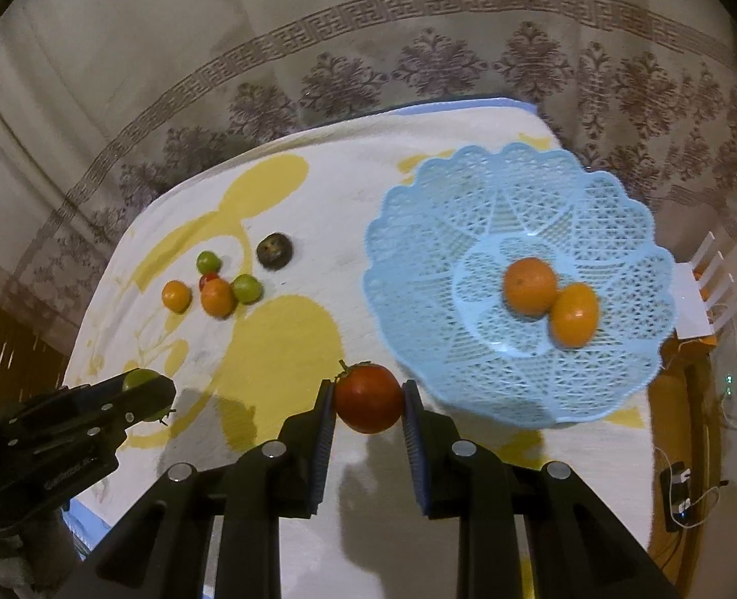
**Find the depth of the soft red tomato at (368,397). Answer in inches.**
4.3

**From the camera's point of view, is the blue lattice plastic basket at (410,233) more than 5 inches away? Return a boolean.**
true

**Please report the distance between the lens and the spot at (230,342). Answer in inches.**
11.2

**If I drew a straight line from the blue lattice plastic basket at (410,233) to the soft red tomato at (368,397), how long would it be? Answer in inches.**
6.0

**Check whether the distance from the camera to the spot at (489,372) is below 20 inches. Return a boolean.**
true

**What's the as-the-crow-flies distance from the spot at (568,201) to the spot at (405,208)? Answer in inches.**
5.4

